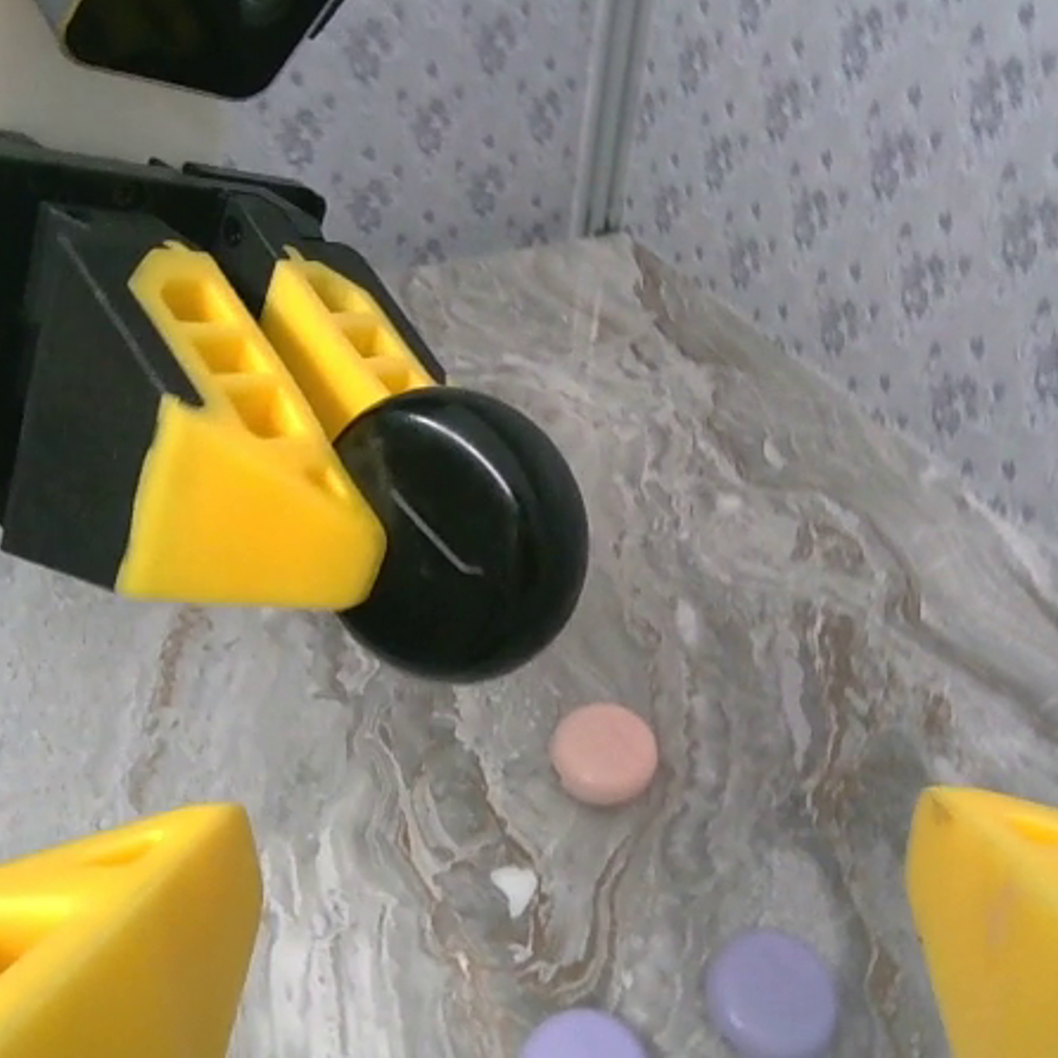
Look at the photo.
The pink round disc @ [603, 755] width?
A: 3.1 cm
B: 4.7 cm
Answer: B: 4.7 cm
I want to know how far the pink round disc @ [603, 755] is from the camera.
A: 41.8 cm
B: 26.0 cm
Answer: A: 41.8 cm
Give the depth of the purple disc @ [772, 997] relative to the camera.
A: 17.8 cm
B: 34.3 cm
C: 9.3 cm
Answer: B: 34.3 cm
